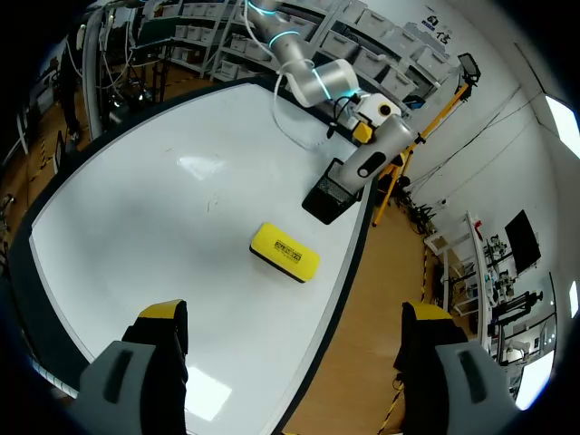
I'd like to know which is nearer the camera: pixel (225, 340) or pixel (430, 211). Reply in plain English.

Pixel (225, 340) is closest.

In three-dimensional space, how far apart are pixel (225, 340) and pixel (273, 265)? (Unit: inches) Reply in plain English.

Somewhere around 5.5 inches.

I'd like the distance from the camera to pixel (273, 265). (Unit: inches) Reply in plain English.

The camera is 11.8 inches from pixel (273, 265).

